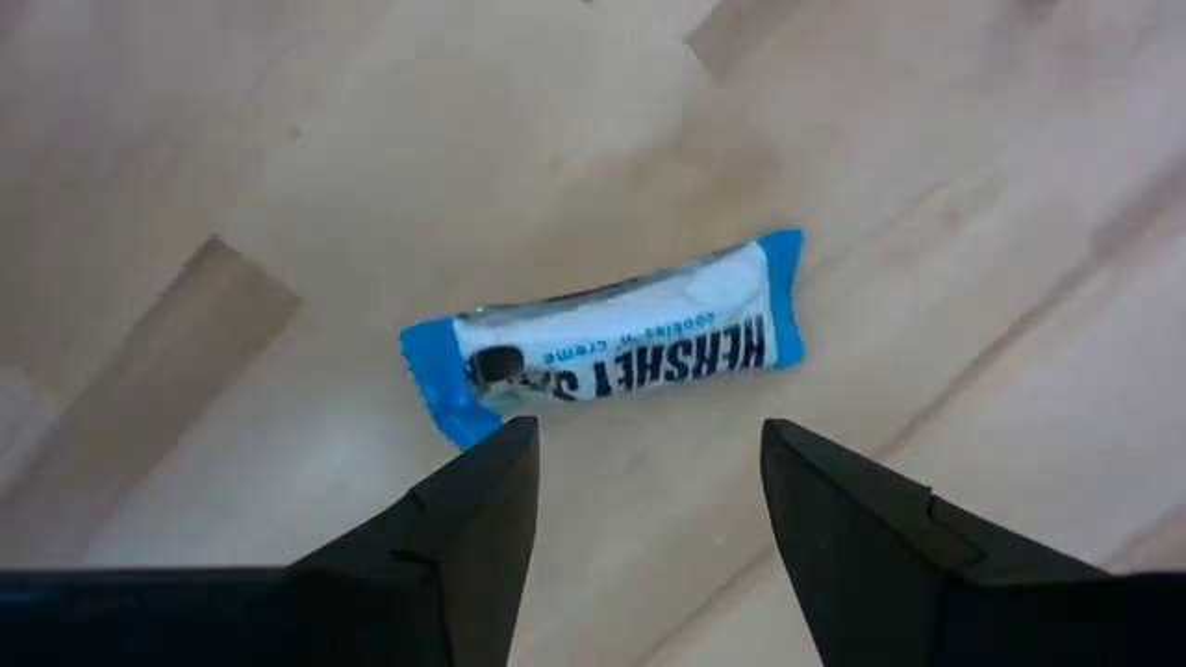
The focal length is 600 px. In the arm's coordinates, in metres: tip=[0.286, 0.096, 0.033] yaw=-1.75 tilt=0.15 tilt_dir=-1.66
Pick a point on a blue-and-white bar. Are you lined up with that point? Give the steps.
Blue-and-white bar: at (612, 347)
Going straight down, the gripper lands at: (628, 390)
Gap right in the image: about -0.004 m
Gap up in the image: about 0.011 m
Image right, in the arm's axes = (cos(yaw), sin(yaw)) = (cos(-1.75), sin(-1.75)) = (-0.178, -0.984)
Image up, in the arm's axes = (-sin(yaw), cos(yaw)) = (0.984, -0.178)
Move = gap right * image right + gap up * image up = -0.004 * (-0.178, -0.984) + 0.011 * (0.984, -0.178) = (0.012, 0.002) m
Goal = tip + move = (0.286, 0.096) + (0.012, 0.002) = (0.298, 0.098) m
Length of the move = sqrt(0.012^2 + 0.002^2) = 0.012 m
Lined up (within 0.02 m)? 0.012 < 0.02, so yes
